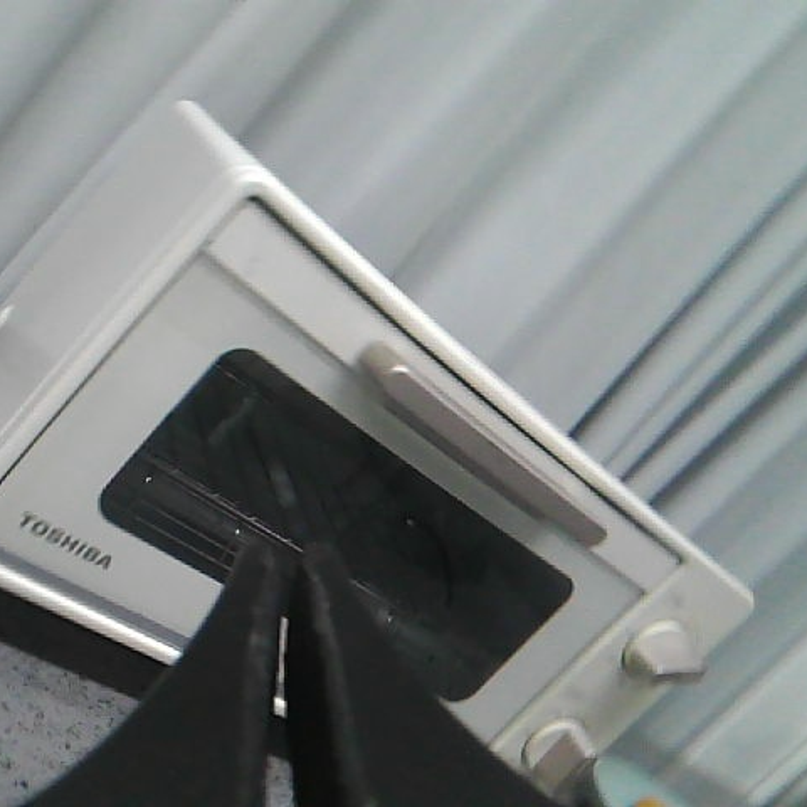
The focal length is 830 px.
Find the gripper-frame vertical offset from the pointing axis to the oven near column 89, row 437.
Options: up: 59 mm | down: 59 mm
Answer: down: 59 mm
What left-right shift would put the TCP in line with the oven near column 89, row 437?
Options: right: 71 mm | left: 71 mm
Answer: left: 71 mm
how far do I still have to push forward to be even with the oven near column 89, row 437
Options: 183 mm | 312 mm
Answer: 183 mm
